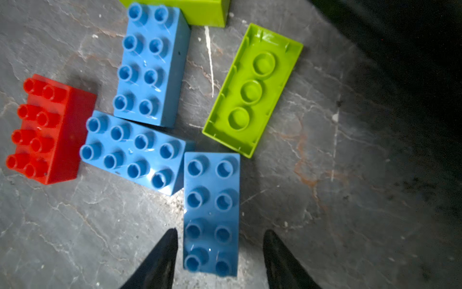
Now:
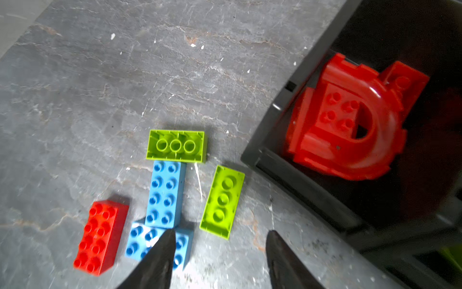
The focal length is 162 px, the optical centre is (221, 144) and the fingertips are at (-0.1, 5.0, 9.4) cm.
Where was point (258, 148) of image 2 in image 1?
out of view
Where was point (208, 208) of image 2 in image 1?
[220, 105]
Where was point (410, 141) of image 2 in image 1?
out of view
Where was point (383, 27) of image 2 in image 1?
out of view
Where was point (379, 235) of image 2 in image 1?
out of view
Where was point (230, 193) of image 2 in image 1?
[264, 85]
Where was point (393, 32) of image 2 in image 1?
out of view
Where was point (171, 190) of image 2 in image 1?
[158, 58]
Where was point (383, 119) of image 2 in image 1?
out of view
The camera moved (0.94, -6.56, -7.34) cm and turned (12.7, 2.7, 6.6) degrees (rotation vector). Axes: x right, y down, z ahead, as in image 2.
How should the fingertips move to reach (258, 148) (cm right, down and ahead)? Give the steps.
In image 1: out of view, so can't triangulate
Estimated depth ~ 14.0 cm
Right of the camera = (x - centre x) * depth / focal length = (258 - 221) * 14.0 / 162 = 3.2 cm
Down from the camera = (y - centre y) * depth / focal length = (148 - 144) * 14.0 / 162 = 0.3 cm
From the fingertips = (right, down, depth) - fingertips = (3.2, 0.3, 14.0) - (-0.1, 5.0, 9.4) = (3.3, -4.7, 4.6) cm
Would the fingertips close on that exact spot? no
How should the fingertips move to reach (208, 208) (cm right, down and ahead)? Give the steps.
In image 1: (220, 105)
Lens distortion: small, but non-square pixels can throw off triangulation
Estimated depth ~ 17.4 cm
Right of the camera ~ -1.5 cm
Down from the camera ~ 6.4 cm
From the fingertips = (right, down, depth) - fingertips = (-1.5, 6.4, 17.4) - (-0.1, 5.0, 9.4) = (-1.4, 1.4, 8.0) cm
Would the fingertips close on that exact spot? no
